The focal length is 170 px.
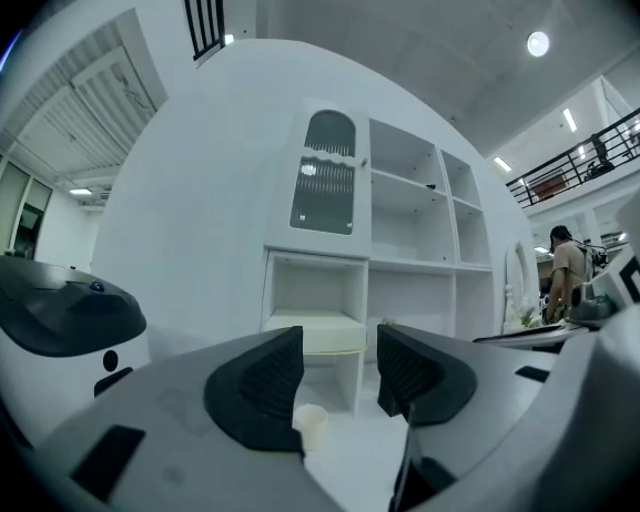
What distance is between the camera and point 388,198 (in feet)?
2.21

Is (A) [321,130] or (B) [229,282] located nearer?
(A) [321,130]

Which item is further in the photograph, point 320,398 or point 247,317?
point 247,317

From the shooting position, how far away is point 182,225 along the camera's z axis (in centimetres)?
61.7

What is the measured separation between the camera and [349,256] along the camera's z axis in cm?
45.3

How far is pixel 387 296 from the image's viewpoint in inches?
28.10

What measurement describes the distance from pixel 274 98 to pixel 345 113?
1.976ft

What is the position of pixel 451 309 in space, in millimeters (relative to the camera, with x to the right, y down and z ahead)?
(727, 315, 757)

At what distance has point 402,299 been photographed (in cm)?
72.2

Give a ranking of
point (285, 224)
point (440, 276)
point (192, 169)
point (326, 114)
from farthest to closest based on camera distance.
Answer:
point (440, 276)
point (192, 169)
point (326, 114)
point (285, 224)

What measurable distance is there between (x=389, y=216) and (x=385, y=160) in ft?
1.07

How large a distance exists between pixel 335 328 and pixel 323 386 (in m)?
0.37

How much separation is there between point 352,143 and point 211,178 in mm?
632

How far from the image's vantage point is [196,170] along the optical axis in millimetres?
654

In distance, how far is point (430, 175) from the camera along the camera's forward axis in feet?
2.18

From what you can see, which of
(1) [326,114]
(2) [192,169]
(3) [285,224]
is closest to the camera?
(3) [285,224]

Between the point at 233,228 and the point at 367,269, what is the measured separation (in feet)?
1.78

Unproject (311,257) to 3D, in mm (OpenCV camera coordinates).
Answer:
(-24, 5, 444)

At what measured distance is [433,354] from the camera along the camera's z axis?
0.164 feet

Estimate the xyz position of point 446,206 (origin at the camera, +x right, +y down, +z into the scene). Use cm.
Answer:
(53.5, -20.7, 57.9)

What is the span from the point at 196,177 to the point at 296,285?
0.68m

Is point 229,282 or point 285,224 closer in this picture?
point 285,224

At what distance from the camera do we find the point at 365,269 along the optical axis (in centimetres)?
46.2
